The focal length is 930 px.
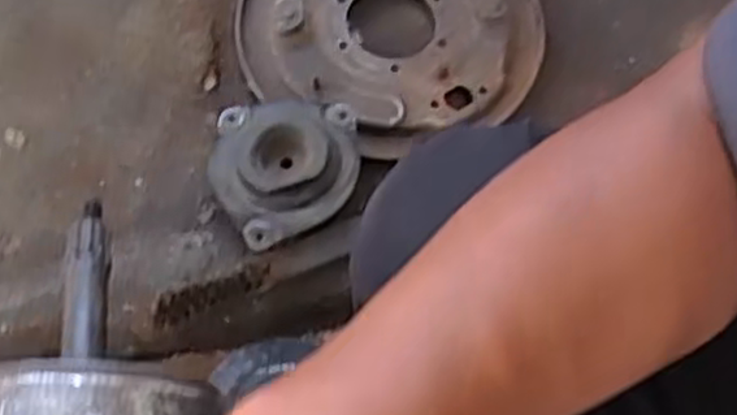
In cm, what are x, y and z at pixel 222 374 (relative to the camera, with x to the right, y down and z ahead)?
(-11.8, 13.4, 76.5)

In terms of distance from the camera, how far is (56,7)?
92.0cm

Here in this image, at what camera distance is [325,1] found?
921mm

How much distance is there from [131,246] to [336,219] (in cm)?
18.5

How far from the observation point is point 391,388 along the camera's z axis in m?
0.272

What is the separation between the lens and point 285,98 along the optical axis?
0.864m

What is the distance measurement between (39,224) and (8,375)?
42.6cm

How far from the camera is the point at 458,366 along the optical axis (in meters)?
0.276

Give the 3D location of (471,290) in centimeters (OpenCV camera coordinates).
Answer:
(3.2, 2.5, 28.9)

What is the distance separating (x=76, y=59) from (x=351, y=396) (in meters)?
0.722

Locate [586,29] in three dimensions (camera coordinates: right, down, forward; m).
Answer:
(0.221, -0.181, 0.934)

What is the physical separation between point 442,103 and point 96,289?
419 mm

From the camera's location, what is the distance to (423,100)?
88.9 centimetres

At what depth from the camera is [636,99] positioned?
33.7cm

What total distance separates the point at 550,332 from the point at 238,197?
0.534 metres

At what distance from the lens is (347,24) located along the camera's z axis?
919mm

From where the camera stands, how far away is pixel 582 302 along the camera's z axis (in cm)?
29.6
